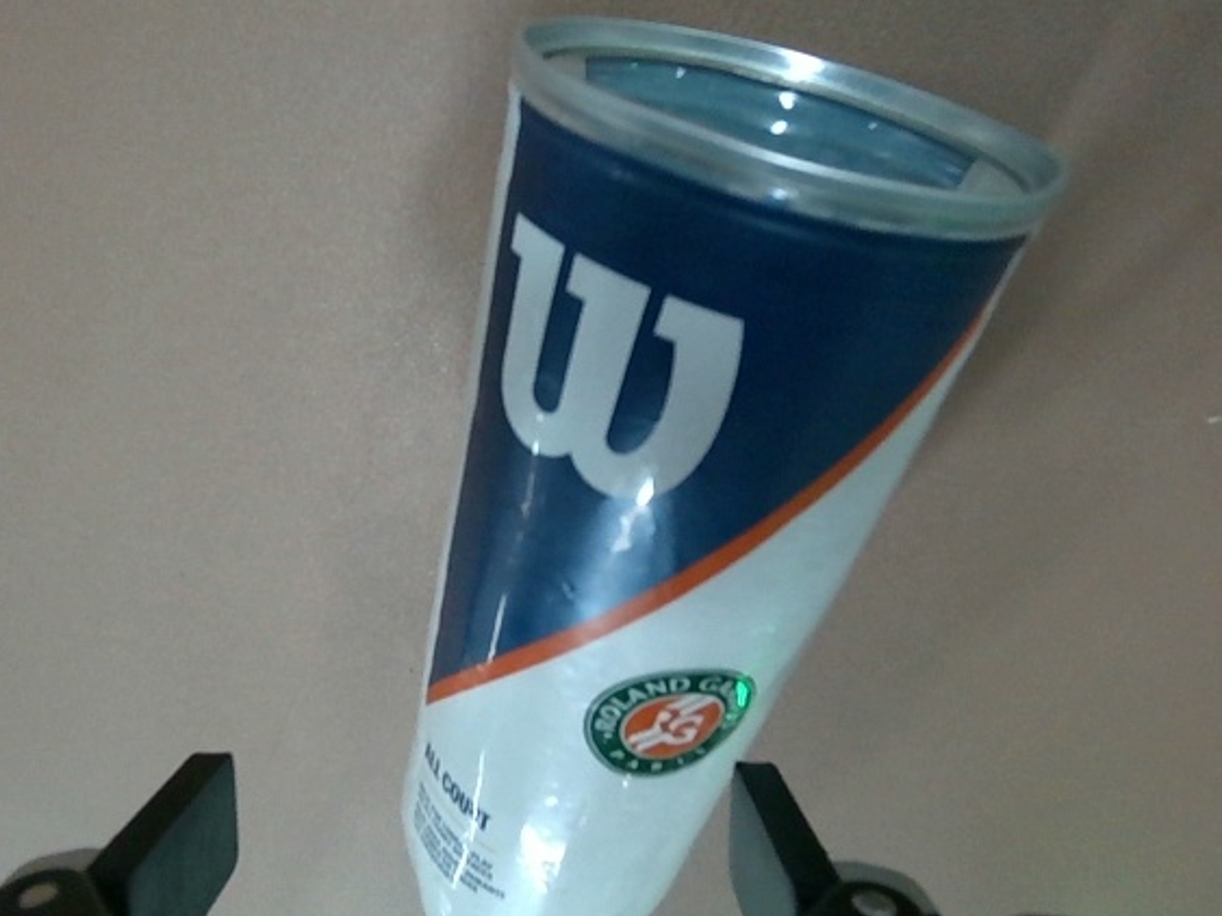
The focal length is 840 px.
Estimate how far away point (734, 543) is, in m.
0.115
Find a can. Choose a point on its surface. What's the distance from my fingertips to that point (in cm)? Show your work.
Where the fingertips would meet: at (483, 809), depth ~ 16.4 cm
Can: at (704, 506), depth ~ 11.2 cm
Forward = object depth - fingertip depth = 11.2 - 16.4 = -5.2 cm
Right of the fingertips ~ 3.3 cm
Down from the fingertips ~ -6.0 cm
Straight-line distance = sqrt(forward**2 + right**2 + down**2) = sqrt((-5.2)**2 + 3.3**2 + (-6.0)**2) = 8.6 cm
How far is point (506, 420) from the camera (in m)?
0.121
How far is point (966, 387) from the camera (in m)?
0.170
